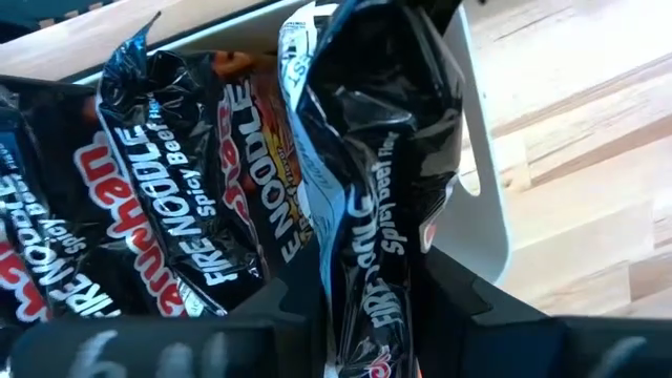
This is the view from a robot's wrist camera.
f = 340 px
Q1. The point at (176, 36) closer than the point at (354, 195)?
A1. no

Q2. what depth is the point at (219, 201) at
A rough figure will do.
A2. 11 cm

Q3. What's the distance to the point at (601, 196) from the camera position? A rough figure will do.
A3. 24 cm

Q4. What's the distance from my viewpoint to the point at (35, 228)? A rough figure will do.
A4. 8 cm

